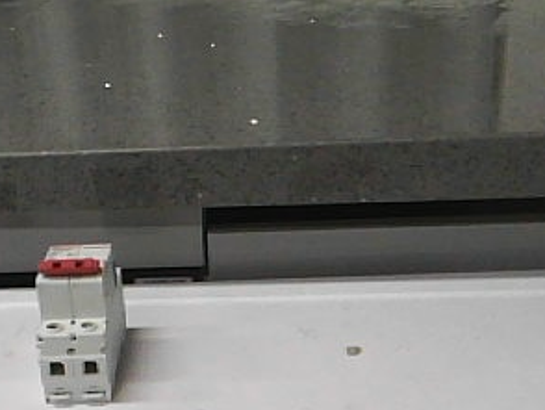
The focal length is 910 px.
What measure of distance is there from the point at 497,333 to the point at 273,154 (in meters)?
0.164

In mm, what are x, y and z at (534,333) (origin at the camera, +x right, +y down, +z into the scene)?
(147, 73, 533)

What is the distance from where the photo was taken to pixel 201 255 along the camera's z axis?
595mm

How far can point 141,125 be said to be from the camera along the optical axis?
59.1 cm

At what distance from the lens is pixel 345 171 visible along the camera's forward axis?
554mm

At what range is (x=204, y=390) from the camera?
0.480 metres

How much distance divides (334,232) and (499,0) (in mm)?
461

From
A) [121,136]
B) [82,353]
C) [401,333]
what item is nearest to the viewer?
[82,353]

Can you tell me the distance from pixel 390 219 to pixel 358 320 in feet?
0.254

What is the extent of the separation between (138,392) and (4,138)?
0.198 metres

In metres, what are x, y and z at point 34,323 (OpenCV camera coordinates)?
(-0.147, 0.073, 0.549)

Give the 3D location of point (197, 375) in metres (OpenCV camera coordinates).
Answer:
(-0.041, 0.093, 0.493)

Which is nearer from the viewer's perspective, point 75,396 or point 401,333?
point 75,396

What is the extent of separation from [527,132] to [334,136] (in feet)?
0.363

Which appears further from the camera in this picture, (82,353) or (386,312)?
(386,312)

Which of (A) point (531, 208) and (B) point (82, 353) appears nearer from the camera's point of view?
(B) point (82, 353)

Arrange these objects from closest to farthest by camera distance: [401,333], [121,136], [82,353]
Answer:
[82,353] < [401,333] < [121,136]

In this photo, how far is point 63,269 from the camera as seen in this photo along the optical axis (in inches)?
18.04

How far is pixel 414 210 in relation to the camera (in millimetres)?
596

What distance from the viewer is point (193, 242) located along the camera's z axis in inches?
23.27

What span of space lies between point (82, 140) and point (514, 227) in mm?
276

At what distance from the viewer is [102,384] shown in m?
0.464

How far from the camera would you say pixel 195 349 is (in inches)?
20.38
